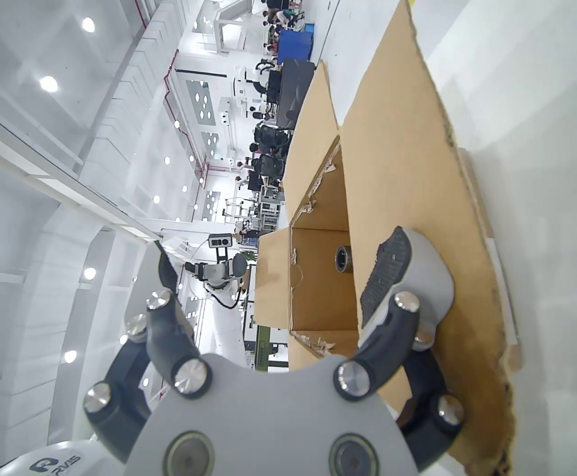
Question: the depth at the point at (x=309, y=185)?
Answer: 33.8cm

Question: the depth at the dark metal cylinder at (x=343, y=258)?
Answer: 42.8cm

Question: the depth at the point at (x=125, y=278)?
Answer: 456.4cm

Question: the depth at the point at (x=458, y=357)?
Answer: 7.6cm

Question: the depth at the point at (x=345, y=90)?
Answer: 241.2cm

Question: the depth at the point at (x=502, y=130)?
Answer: 19.6cm

